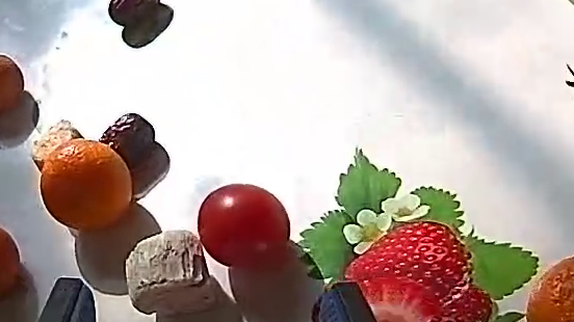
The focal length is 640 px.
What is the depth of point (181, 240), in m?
0.20
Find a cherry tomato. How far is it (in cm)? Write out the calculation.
Location: (242, 226)
Edge pixels: (197, 229), (289, 229)
Span in pixels = 289 - 197 = 92 px
True span ≈ 3.0 cm
Depth = focal length · true span / span in pixels = 640 · 3.0 / 92 = 20.9 cm
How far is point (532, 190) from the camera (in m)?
0.20
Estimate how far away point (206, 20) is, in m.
0.32
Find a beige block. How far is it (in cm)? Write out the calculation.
Location: (166, 268)
Edge pixels: (130, 299), (206, 260)
Span in pixels = √((206 - 130)² + (299 - 260)²) = 85 px
True span ≈ 2.7 cm
Depth = focal length · true span / span in pixels = 640 · 2.7 / 85 = 20.3 cm
